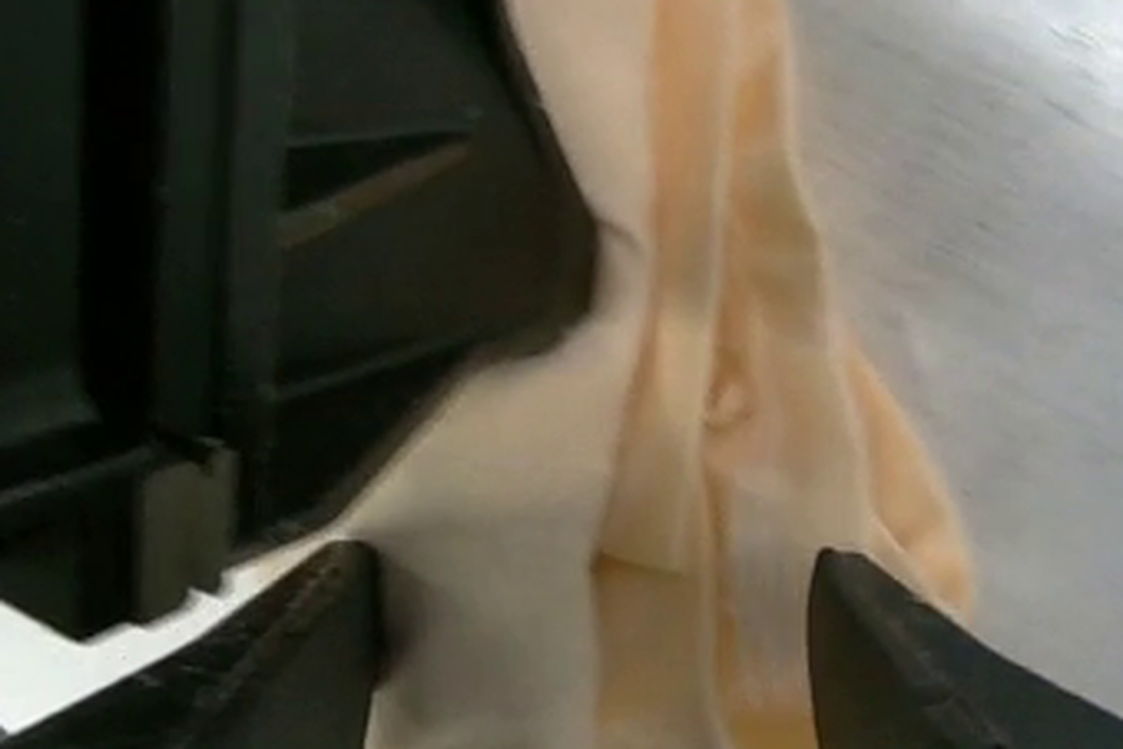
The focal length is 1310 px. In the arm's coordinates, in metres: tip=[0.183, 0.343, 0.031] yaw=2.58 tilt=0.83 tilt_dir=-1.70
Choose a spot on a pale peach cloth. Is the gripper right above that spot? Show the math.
Pale peach cloth: pixel (597, 535)
Going straight down, the gripper lands at: (579, 549)
Offset right in the picture ≈ 0.001 m
Offset up in the picture ≈ 0.001 m
Picture right, in the arm's axes = (cos(yaw), sin(yaw)) = (cos(2.58), sin(2.58)) = (-0.846, 0.533)
Picture up, in the arm's axes = (-sin(yaw), cos(yaw)) = (-0.533, -0.846)
Move = offset right × picture right + offset up × picture up = 0.001 × (-0.846, 0.533) + 0.001 × (-0.533, -0.846) = (-0.001, 0.000) m
Target = tip + move = (0.183, 0.343) + (-0.001, 0.000) = (0.182, 0.343) m
Distance to move = √((-0.001)² + 0.000²) = 0.001 m
Lined up (within 0.02 m)? 0.001 < 0.02, so yes
